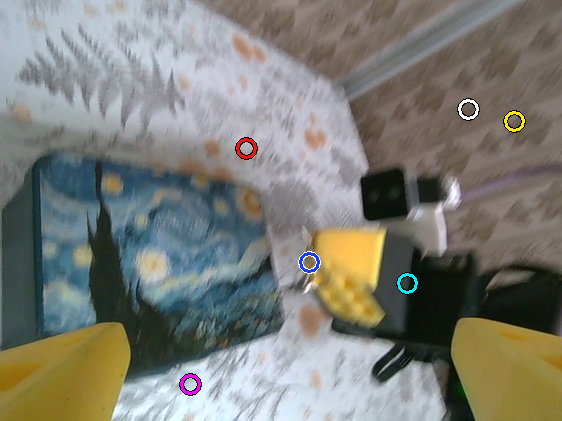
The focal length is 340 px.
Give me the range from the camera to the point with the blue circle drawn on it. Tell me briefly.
Roughly 19.2 cm.
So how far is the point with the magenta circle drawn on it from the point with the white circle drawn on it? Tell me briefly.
~69.0 cm
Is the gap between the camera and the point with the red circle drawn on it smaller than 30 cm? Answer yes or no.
No
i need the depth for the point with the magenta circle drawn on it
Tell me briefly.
Its depth is about 28.1 cm.
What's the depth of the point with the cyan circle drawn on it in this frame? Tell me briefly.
That's 20.2 cm.
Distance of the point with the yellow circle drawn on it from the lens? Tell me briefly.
The point with the yellow circle drawn on it sits about 62.9 cm away.
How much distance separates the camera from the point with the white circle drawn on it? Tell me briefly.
Close to 67.6 cm.
